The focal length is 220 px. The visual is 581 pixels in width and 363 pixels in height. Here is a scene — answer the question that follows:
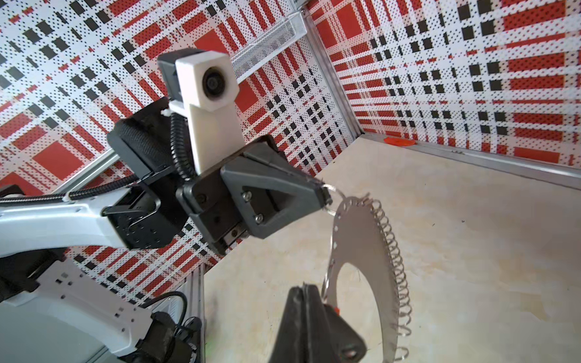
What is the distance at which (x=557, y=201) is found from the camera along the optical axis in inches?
12.74

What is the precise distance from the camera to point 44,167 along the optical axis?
597mm

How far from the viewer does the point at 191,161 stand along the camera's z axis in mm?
194

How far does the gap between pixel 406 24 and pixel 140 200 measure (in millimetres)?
564

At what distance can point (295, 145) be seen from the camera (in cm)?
81.4

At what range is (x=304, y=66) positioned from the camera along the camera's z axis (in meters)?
0.745

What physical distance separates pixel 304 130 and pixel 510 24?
0.571m

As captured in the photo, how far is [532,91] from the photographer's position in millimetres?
350

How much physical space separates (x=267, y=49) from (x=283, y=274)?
0.590 meters

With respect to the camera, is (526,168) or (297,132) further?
(297,132)

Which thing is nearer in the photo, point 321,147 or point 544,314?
point 544,314

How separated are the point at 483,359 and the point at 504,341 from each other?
3.4 cm

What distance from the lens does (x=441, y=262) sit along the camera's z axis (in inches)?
14.28

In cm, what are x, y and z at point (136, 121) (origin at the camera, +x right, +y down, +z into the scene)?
(-14.1, -5.2, 21.3)

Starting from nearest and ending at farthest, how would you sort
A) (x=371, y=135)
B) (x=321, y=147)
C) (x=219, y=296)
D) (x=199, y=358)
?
1. (x=199, y=358)
2. (x=219, y=296)
3. (x=371, y=135)
4. (x=321, y=147)

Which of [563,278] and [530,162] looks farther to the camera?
[530,162]

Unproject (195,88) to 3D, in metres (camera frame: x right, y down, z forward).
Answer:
(-0.061, -0.057, 0.148)

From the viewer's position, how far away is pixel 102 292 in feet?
1.321

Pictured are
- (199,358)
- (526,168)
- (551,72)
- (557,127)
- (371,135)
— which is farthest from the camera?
(371,135)

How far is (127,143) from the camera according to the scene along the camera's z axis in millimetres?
224

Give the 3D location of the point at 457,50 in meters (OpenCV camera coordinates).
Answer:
(0.322, -0.236, 0.404)

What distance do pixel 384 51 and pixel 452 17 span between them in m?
0.179

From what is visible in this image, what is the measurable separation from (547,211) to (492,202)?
0.069 m
